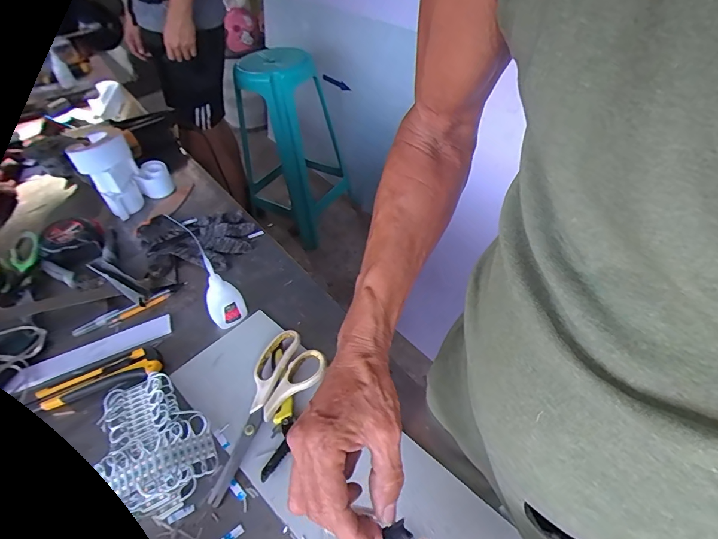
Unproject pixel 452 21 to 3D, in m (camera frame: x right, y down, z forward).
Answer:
(0.061, -0.163, 0.270)

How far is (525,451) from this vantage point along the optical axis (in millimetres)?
235

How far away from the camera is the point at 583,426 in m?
0.21

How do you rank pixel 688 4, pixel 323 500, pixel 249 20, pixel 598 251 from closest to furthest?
pixel 688 4 → pixel 598 251 → pixel 323 500 → pixel 249 20

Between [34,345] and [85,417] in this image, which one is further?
[34,345]

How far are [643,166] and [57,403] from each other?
1.916 ft

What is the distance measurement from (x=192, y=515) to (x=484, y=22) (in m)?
0.47

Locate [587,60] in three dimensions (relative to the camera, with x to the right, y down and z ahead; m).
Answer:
(0.098, -0.090, 0.177)

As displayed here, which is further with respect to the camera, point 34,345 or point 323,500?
point 34,345

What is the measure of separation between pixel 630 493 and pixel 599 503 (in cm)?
1.7

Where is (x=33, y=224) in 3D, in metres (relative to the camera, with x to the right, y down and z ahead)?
(-0.604, -0.083, 0.762)

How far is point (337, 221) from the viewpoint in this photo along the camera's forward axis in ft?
6.13

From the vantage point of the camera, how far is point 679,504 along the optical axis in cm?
18.7

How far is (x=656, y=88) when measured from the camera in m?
0.15

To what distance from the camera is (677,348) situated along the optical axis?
194 mm

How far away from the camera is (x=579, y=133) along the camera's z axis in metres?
0.19

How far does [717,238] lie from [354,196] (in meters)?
1.77

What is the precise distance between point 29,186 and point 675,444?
41.28 inches

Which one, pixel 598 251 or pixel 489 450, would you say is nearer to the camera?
pixel 598 251

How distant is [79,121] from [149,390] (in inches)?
31.61

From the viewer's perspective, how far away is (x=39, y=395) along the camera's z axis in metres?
0.47

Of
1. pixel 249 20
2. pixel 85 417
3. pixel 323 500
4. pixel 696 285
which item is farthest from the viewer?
pixel 249 20

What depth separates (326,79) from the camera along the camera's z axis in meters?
1.76
